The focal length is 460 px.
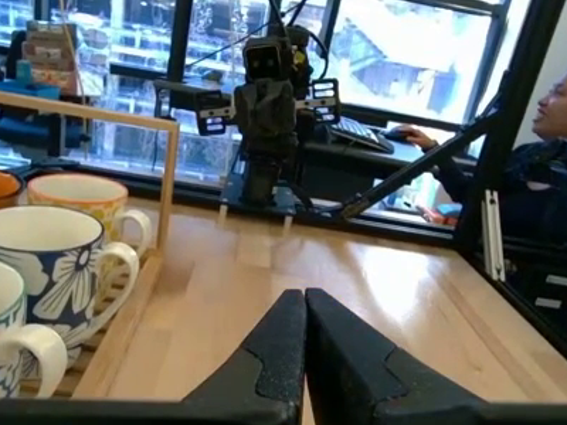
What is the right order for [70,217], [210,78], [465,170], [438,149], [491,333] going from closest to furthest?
[70,217], [491,333], [438,149], [465,170], [210,78]

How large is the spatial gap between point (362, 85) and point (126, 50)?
5.836ft

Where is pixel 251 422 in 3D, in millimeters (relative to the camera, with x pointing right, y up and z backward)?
(-2, -16, -34)

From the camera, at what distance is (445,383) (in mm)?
65

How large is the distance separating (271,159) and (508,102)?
38.0 cm

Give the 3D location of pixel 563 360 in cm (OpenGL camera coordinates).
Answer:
(30.8, -16.4, -51.5)

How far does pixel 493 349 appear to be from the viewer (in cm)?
50.6

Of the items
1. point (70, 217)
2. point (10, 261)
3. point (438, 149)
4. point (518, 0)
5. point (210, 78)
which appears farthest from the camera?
point (518, 0)

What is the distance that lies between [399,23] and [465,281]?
10.731 ft

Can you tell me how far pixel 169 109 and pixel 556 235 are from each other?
3.279ft

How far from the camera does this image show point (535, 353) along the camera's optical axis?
1.704 feet

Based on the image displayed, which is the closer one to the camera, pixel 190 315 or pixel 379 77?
pixel 190 315

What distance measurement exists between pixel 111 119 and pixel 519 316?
55.3 cm

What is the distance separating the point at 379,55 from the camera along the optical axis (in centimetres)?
359.9

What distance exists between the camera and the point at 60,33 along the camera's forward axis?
2.171 meters

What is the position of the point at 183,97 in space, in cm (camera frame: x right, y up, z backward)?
(-27.7, 31.8, -126.0)

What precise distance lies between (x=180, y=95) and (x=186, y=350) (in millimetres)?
991

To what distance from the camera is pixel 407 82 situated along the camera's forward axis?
3689 millimetres

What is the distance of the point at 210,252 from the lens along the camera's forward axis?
59.8cm

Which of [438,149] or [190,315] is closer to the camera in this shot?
[190,315]

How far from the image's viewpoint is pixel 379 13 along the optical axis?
347.8 centimetres

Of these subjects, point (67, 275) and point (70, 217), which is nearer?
point (67, 275)

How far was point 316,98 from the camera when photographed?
1.980 feet
